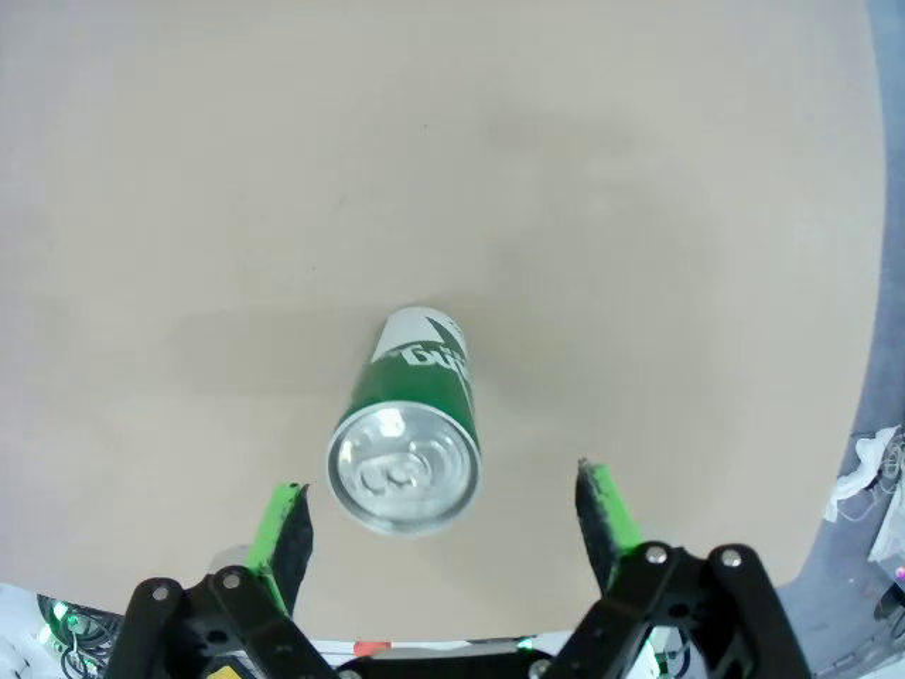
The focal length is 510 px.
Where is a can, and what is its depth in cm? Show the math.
Pixel: (407, 426)
Endpoints: (341, 420), (474, 420)
Size in the image = 474 - 341 = 133 px
True size ~ 4.4 cm
Depth = focal length * true size / size in the image = 510 * 4.4 / 133 = 16.9 cm
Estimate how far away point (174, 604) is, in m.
0.09
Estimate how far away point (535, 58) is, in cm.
24.1
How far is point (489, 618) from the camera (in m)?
0.36
